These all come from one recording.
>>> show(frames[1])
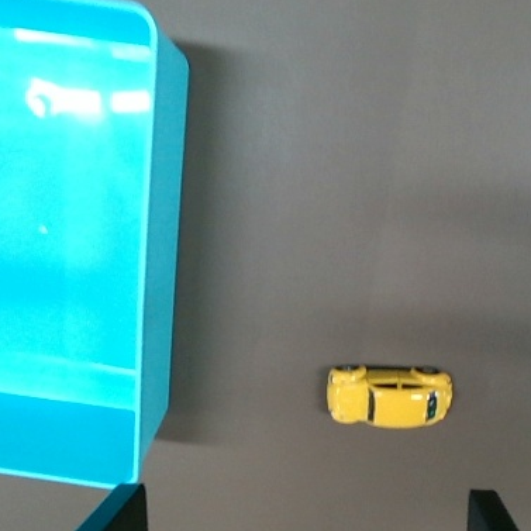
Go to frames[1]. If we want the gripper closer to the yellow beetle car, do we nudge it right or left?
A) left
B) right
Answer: B
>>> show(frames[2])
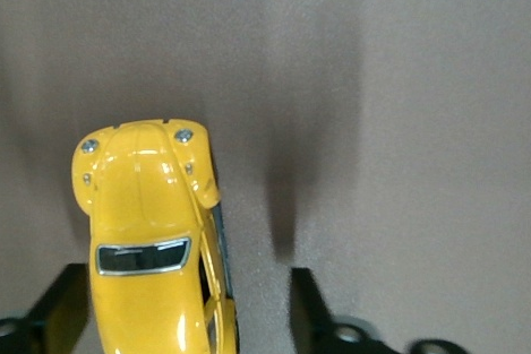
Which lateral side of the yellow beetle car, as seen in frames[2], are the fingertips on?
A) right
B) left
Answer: A
